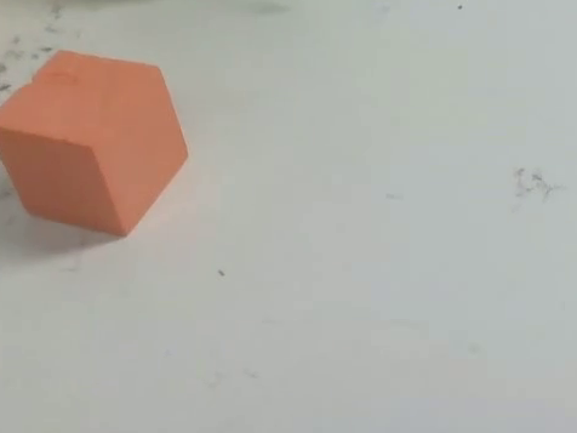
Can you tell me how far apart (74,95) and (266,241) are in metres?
0.067

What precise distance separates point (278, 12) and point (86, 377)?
0.514 ft

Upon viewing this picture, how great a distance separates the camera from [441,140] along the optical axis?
0.325 m

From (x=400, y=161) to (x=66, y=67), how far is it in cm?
10.0

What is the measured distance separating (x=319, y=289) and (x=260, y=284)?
16 mm

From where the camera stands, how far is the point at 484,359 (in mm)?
266

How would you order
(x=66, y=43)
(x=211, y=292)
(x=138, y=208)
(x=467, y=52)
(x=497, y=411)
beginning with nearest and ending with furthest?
(x=497, y=411)
(x=211, y=292)
(x=138, y=208)
(x=467, y=52)
(x=66, y=43)

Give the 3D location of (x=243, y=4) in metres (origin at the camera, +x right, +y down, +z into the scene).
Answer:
(-0.016, -0.076, 0.395)

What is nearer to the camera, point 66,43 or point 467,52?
point 467,52

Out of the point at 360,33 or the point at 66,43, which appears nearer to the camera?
the point at 360,33

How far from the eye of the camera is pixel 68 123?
0.307m

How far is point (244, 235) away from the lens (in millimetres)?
313

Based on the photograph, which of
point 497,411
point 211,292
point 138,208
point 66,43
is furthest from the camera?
point 66,43

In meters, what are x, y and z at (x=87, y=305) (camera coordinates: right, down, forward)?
(-0.053, 0.024, 0.306)

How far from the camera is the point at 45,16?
41.1 centimetres

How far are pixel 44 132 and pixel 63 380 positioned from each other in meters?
0.066

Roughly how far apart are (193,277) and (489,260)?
0.264 feet

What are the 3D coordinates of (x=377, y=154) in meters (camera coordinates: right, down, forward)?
(0.026, -0.018, 0.326)

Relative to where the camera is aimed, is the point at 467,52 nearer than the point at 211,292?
No

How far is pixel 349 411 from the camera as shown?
264mm

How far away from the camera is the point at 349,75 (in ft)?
1.165

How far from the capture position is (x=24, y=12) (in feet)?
1.365

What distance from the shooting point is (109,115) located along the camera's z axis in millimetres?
307
